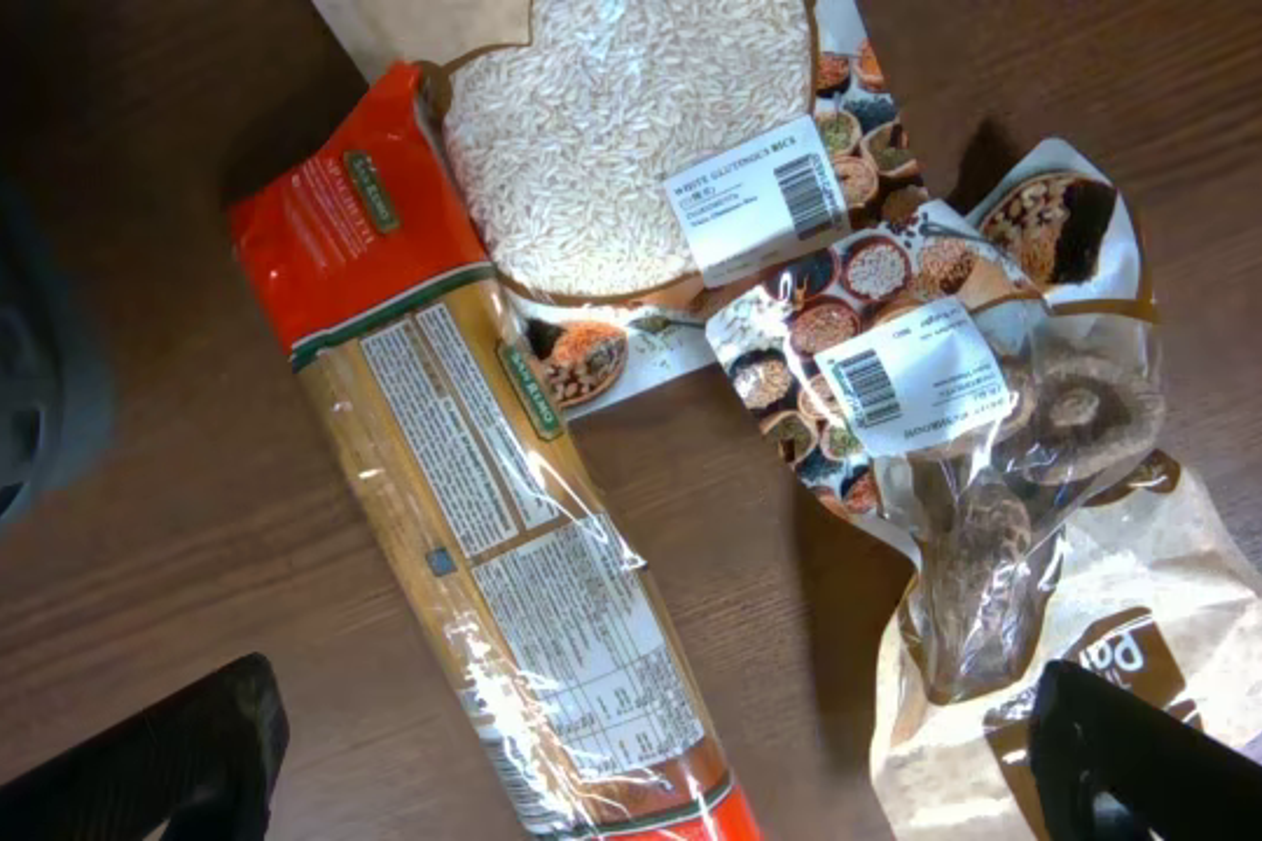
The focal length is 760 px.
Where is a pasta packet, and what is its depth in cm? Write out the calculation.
Position in the image: (503, 538)
Edge pixels: (379, 543), (579, 452)
Span in pixels = √((579 − 379)² + (543 − 452)²) = 220 px
Physical span ≈ 7.2 cm
Depth = focal length × physical span / span in pixels = 760 × 7.2 / 220 = 24.9 cm
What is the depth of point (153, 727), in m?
0.072
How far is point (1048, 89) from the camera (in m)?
0.258
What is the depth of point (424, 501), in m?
0.235
